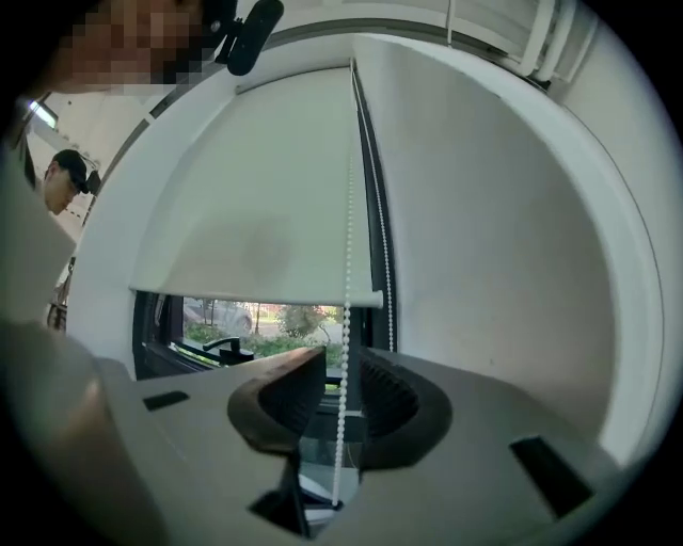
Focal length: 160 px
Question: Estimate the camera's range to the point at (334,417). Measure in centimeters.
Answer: 23.1cm

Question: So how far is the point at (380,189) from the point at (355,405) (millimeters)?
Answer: 386mm

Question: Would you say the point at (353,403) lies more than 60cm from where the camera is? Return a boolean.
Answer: false

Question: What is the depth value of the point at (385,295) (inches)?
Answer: 9.2in

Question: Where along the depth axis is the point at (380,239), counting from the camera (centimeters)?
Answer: 25.4cm

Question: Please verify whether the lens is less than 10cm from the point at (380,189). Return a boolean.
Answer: false

